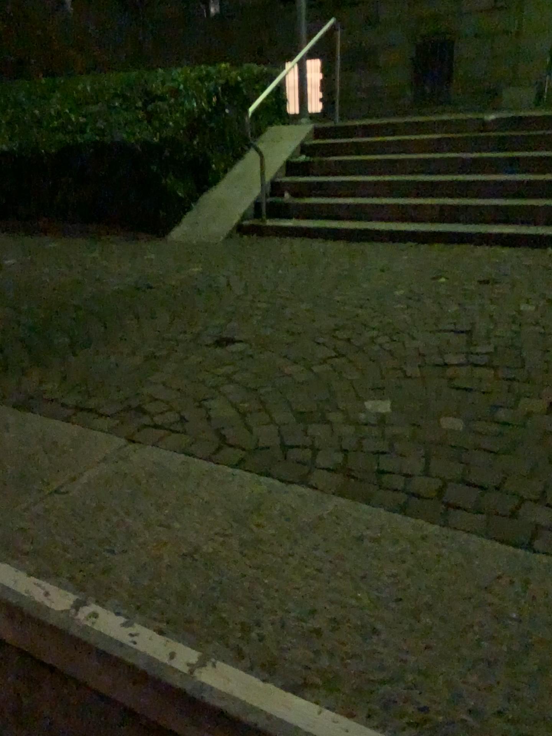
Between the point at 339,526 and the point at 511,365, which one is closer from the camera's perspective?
the point at 339,526

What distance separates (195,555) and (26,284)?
121 inches

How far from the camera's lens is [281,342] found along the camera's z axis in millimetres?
2742

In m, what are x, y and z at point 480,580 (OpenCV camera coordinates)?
(0.44, 0.47, 1.29)

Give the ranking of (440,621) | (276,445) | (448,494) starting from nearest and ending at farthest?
(440,621) → (448,494) → (276,445)

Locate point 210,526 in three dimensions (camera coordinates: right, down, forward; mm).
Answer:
(-161, 412, 1506)

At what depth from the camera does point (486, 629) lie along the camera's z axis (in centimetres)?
117

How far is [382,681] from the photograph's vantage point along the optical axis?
3.49 feet

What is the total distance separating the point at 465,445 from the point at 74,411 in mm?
1338

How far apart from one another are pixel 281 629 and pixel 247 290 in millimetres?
2577

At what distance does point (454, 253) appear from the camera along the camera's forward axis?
428 centimetres

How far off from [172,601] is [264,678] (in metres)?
0.28

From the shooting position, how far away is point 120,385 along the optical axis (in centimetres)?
238

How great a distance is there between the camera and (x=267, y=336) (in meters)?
2.82

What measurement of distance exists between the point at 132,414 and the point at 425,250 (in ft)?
9.77

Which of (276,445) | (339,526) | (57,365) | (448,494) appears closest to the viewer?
(339,526)

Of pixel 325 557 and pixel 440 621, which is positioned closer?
pixel 440 621

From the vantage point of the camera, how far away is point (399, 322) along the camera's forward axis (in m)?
2.91

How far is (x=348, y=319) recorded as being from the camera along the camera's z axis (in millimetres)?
2990

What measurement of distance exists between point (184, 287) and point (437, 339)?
169 cm

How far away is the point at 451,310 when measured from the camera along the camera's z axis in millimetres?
3027

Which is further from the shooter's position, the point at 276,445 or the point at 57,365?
the point at 57,365

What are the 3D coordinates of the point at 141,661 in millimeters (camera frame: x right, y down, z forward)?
(-251, 566, 1142)
